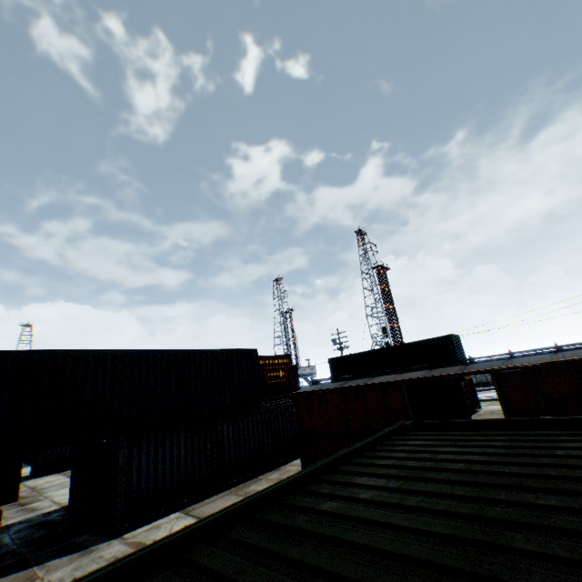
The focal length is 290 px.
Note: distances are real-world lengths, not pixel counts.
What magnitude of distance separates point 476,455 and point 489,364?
7271mm

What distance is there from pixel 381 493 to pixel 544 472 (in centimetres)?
131

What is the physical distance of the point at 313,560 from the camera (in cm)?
162

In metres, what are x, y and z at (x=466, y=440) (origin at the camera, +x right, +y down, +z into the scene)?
(2.21, 1.88, 3.66)

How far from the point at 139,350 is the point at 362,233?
61.3 m

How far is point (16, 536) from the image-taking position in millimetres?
10594

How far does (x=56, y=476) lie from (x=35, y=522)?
38.5 ft

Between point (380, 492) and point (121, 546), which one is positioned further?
point (121, 546)

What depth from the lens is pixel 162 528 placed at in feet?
31.2

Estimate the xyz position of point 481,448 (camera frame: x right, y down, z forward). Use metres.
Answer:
(2.09, 1.73, 3.19)

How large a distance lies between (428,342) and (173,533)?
1016 inches

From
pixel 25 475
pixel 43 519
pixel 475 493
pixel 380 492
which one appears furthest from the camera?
pixel 25 475

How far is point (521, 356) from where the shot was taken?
892cm

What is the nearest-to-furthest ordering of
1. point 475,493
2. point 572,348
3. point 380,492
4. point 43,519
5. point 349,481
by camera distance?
point 475,493
point 380,492
point 349,481
point 572,348
point 43,519

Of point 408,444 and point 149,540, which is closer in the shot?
point 408,444

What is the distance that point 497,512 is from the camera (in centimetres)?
185

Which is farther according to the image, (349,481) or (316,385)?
(316,385)

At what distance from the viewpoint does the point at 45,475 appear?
2144 cm

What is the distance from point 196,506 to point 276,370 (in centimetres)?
1000

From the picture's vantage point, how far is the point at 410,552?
1571mm

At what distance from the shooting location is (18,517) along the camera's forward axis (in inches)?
501

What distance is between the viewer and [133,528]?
9750 mm

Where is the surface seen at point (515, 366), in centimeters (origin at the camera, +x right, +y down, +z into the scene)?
(619, 210, 803)
